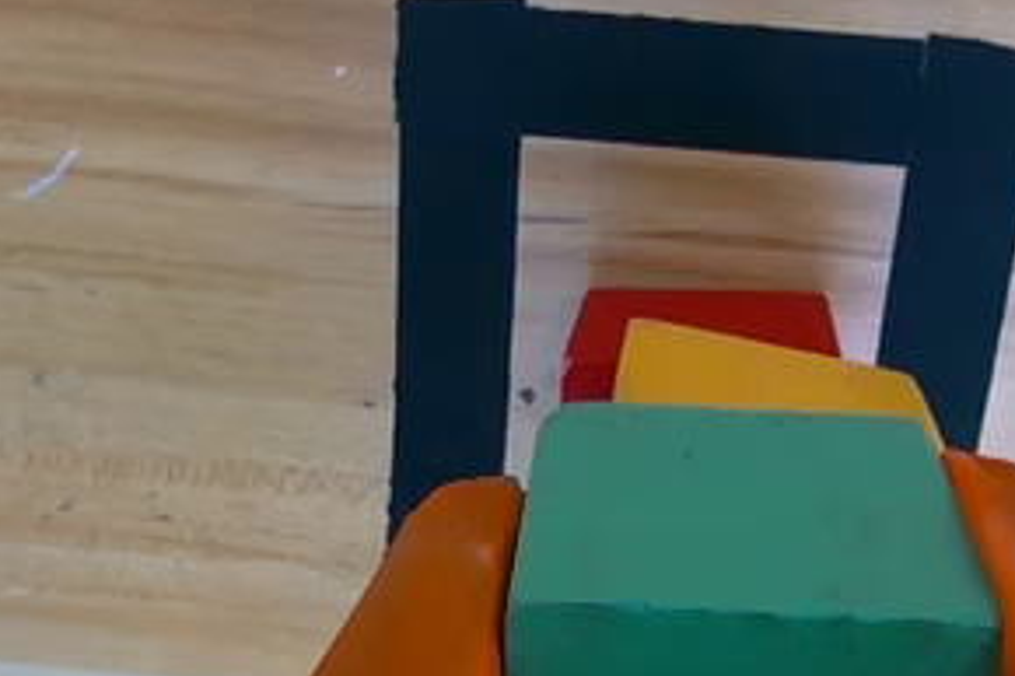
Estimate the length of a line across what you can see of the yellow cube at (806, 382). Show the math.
Physical size ≈ 3.9 cm
Edge pixels: (621, 359), (923, 397)
Size in the image = √((923 - 621)² + (397 - 359)²) = 304 px
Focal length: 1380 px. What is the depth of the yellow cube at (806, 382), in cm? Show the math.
Depth = focal length × physical size / size in the image = 1380 × 3.9 / 304 = 17.7 cm
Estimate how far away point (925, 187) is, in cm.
22.3
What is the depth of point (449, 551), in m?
0.120
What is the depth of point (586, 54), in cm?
21.8
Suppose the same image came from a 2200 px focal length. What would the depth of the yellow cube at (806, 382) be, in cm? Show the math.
Depth = focal length × physical size / size in the image = 2200 × 3.9 / 304 = 28.2 cm
